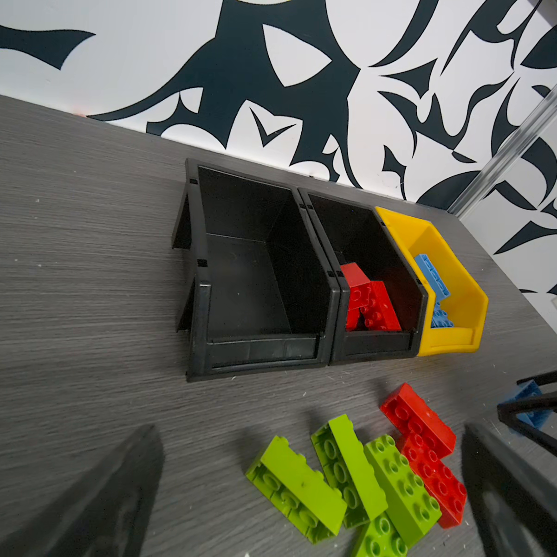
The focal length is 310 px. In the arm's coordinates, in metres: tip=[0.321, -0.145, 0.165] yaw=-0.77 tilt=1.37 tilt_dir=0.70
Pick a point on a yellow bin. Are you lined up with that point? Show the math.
Yellow bin: at (418, 238)
Spot straight below the gripper: (189, 556)
Gap right in the picture ≈ 0.241 m
Gap up in the picture ≈ 0.356 m
Picture right, in the arm's axes = (cos(yaw), sin(yaw)) = (cos(-0.77), sin(-0.77)) = (0.718, -0.696)
Picture up, in the arm's axes = (-sin(yaw), cos(yaw)) = (0.696, 0.718)
Move = gap right * picture right + gap up * picture up = 0.241 * (0.718, -0.696) + 0.356 * (0.696, 0.718) = (0.421, 0.088) m
New position = tip + move = (0.321, -0.145) + (0.421, 0.088) = (0.742, -0.057) m
Distance to move = sqrt(0.421^2 + 0.088^2) = 0.430 m
Lined up (within 0.02 m)? 0.430 >= 0.02, so no
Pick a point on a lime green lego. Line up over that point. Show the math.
Lime green lego: at (282, 476)
Spot straight below the gripper: (189, 556)
Gap right in the picture ≈ 0.044 m
Gap up in the picture ≈ 0.034 m
Picture right, in the arm's axes = (cos(yaw), sin(yaw)) = (cos(-0.77), sin(-0.77)) = (0.718, -0.696)
Picture up, in the arm's axes = (-sin(yaw), cos(yaw)) = (0.696, 0.718)
Move = gap right * picture right + gap up * picture up = 0.044 * (0.718, -0.696) + 0.034 * (0.696, 0.718) = (0.055, -0.006) m
New position = tip + move = (0.321, -0.145) + (0.055, -0.006) = (0.376, -0.151) m
Distance to move = sqrt(0.055^2 + (-0.006)^2) = 0.055 m
Lined up before the move (within 0.02 m)? 0.055 >= 0.02, so no
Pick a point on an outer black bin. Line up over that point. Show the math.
Outer black bin: at (264, 288)
Spot straight below the gripper: (189, 556)
Gap right in the picture ≈ 0.023 m
Gap up in the picture ≈ 0.209 m
Picture right, in the arm's axes = (cos(yaw), sin(yaw)) = (cos(-0.77), sin(-0.77)) = (0.718, -0.696)
Picture up, in the arm's axes = (-sin(yaw), cos(yaw)) = (0.696, 0.718)
Move = gap right * picture right + gap up * picture up = 0.023 * (0.718, -0.696) + 0.209 * (0.696, 0.718) = (0.162, 0.134) m
New position = tip + move = (0.321, -0.145) + (0.162, 0.134) = (0.483, -0.011) m
Distance to move = sqrt(0.162^2 + 0.134^2) = 0.210 m
Lined up before the move (within 0.02 m)? 0.210 >= 0.02, so no
